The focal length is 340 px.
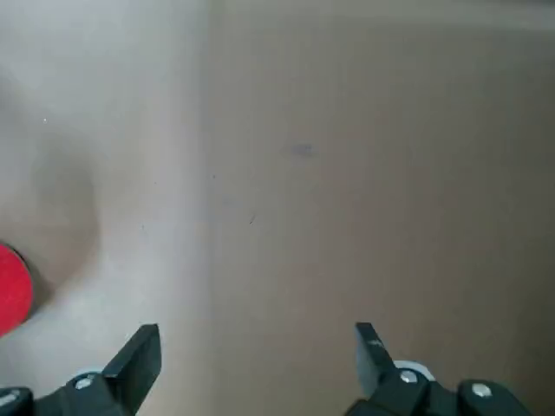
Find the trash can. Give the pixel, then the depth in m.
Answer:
[10,290], 0.542 m

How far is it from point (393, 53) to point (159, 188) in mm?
472

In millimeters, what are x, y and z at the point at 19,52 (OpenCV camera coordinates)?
(-432, -263, 558)

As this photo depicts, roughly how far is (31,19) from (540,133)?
90.3 cm

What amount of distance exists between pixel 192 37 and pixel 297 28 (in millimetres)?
177

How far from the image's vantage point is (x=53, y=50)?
0.559 metres

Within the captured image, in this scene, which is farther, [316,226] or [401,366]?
[316,226]

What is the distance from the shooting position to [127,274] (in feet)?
1.996

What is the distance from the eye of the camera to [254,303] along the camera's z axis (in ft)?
2.048

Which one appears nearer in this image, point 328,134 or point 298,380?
point 328,134

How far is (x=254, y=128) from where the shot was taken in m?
0.586

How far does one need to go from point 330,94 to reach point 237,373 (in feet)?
1.794

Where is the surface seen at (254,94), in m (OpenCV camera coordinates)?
(-0.042, -0.200, 0.579)

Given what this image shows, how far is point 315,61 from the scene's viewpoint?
0.577 meters

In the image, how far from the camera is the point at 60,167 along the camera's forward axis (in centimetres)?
58.1

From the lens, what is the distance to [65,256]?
600 mm

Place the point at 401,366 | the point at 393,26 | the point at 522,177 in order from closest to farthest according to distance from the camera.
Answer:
the point at 401,366 < the point at 393,26 < the point at 522,177

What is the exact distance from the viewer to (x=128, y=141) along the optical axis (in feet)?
1.906
